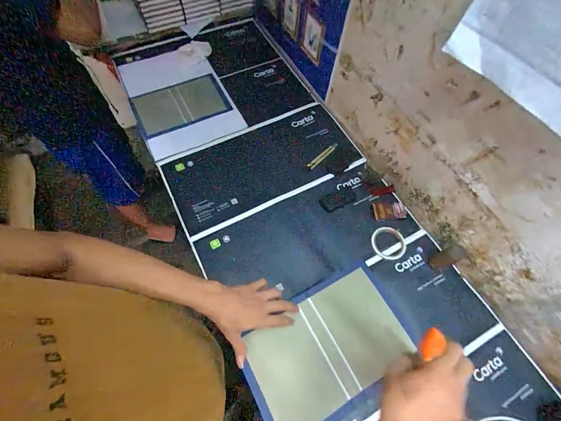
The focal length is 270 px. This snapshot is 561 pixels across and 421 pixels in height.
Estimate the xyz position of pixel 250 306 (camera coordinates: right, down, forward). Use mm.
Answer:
(-51, 164, 464)

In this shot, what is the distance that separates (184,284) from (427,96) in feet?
2.246

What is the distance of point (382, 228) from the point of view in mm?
806

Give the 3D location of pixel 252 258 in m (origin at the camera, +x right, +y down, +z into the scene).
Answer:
(-0.081, 0.140, 0.786)

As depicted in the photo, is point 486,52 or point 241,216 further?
point 241,216

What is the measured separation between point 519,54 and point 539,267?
43.7cm

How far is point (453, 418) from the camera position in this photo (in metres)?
0.310

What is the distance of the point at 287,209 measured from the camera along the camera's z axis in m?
0.816

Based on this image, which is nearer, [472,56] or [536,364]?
[472,56]

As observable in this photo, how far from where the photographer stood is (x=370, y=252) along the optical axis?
0.774m

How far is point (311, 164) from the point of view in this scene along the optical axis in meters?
0.896

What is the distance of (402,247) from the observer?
2.571ft

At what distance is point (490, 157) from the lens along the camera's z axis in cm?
58.3

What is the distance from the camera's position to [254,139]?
0.965 meters

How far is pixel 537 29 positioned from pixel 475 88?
0.166m

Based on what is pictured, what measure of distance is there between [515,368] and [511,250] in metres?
0.295

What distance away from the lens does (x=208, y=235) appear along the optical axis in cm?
77.4

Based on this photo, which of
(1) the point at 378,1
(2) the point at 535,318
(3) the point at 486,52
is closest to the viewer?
(3) the point at 486,52

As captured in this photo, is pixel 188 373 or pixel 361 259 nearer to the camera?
pixel 188 373

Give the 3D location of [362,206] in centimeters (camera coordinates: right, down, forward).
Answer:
(25.5, -1.2, 84.0)

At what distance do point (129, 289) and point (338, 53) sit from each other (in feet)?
2.983

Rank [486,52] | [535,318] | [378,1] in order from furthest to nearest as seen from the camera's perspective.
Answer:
[378,1] → [535,318] → [486,52]

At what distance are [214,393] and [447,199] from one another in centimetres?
70.0
